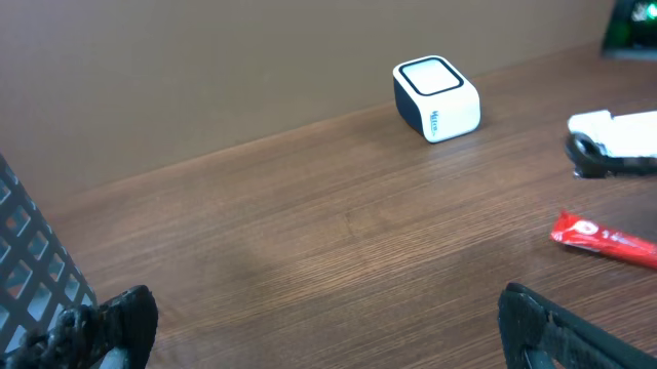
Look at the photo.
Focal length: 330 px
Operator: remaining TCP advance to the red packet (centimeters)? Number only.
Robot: 16.3
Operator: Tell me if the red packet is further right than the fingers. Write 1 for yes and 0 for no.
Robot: 1
